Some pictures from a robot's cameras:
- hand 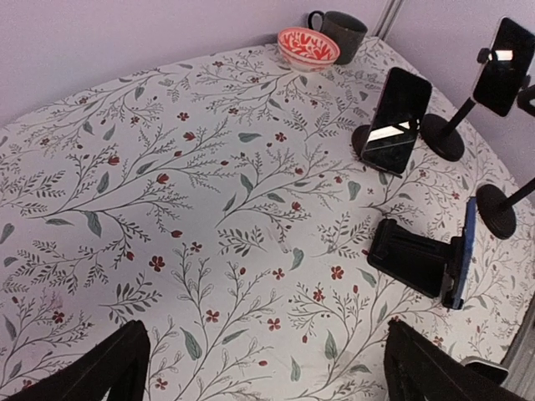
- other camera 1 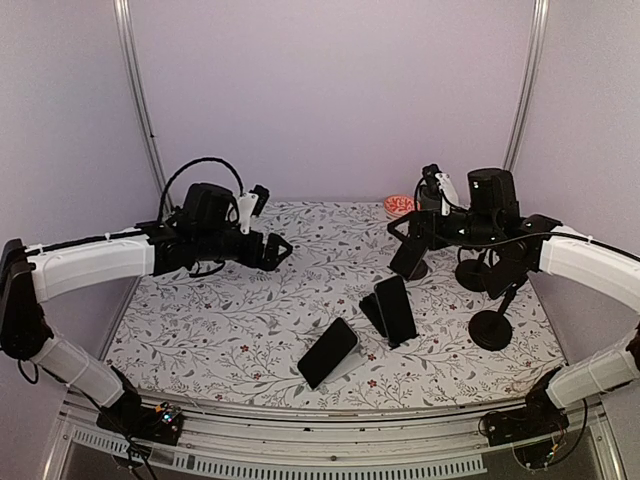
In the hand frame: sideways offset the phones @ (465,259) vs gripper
192 millimeters right
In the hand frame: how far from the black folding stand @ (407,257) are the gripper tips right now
294 millimeters
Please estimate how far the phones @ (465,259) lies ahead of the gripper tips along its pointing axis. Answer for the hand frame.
114 millimeters
